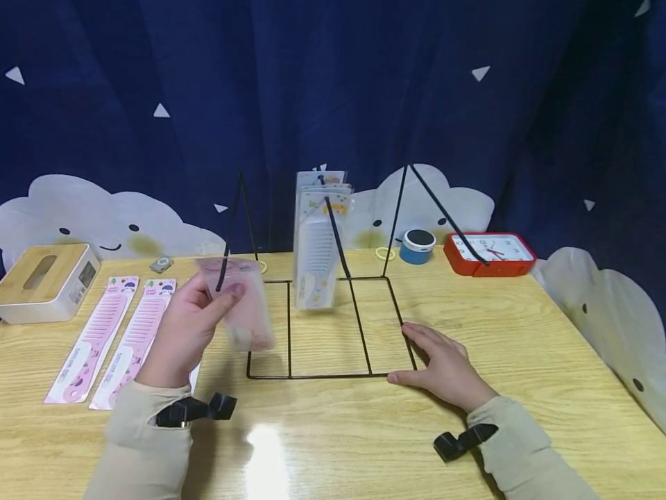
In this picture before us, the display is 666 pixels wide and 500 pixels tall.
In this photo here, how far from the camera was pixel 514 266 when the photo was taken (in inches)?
26.61

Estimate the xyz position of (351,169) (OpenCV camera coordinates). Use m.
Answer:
(0.030, -0.153, 0.575)

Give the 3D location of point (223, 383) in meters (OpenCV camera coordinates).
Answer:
(-0.163, 0.220, 0.480)

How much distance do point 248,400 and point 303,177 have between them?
1.163 feet

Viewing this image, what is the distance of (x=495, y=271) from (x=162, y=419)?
2.012ft

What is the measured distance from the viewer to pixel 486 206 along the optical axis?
2.208 feet

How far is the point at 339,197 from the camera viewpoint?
39.1 cm

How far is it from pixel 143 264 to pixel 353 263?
17.22 inches

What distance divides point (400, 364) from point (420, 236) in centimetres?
27.7

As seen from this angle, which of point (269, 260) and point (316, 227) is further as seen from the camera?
point (269, 260)

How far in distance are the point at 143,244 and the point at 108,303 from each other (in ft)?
0.464

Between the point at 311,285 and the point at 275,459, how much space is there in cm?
25.4

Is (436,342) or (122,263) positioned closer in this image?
(436,342)

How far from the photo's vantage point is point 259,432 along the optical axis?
432 mm

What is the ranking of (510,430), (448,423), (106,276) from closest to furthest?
(510,430), (448,423), (106,276)

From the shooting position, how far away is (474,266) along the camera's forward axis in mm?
672

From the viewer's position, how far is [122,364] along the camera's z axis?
1.579 feet

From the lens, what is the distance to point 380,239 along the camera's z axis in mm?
712

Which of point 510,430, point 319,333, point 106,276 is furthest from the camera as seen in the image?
point 106,276

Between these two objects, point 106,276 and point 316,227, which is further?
point 106,276

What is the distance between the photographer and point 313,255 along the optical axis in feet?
1.514

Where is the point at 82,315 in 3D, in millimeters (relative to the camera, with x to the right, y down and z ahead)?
(-445, 130, 547)

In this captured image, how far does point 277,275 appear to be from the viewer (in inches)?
25.80
